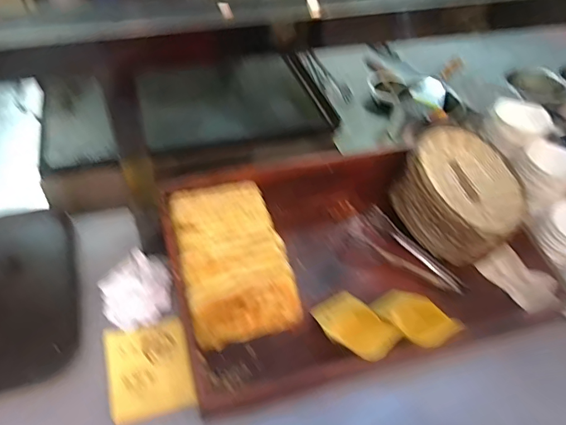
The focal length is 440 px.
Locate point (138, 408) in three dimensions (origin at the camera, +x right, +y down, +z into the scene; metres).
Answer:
(-0.209, 0.284, 0.615)

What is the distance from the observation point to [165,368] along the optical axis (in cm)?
65.6

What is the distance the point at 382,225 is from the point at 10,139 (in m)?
0.930

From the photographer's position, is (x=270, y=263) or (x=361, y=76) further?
(x=361, y=76)

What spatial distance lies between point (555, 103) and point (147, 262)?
1.003 meters

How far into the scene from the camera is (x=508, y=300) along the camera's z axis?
78.6 centimetres

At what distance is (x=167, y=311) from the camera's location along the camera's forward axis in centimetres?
71.2

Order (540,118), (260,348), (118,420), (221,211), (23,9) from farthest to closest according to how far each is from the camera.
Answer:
(23,9) → (540,118) → (221,211) → (260,348) → (118,420)

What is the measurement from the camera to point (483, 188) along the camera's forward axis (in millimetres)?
778

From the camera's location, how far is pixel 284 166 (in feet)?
2.762

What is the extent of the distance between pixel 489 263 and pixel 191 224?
1.754ft

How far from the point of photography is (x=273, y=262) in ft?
2.344

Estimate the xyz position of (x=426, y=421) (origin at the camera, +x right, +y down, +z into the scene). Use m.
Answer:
(0.220, 0.323, 0.698)

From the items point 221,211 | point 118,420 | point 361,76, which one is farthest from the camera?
point 361,76

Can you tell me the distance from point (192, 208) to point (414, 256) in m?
0.417

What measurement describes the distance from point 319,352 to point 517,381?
319 millimetres

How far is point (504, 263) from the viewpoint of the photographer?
31.76 inches

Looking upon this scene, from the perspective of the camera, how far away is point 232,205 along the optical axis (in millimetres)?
771

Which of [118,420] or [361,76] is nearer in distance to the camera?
[118,420]

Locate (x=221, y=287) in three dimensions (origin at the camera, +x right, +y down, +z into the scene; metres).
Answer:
(-0.096, 0.117, 0.673)

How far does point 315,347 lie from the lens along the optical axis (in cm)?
70.8

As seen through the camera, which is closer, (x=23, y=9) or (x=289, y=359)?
(x=289, y=359)

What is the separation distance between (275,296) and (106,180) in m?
0.454
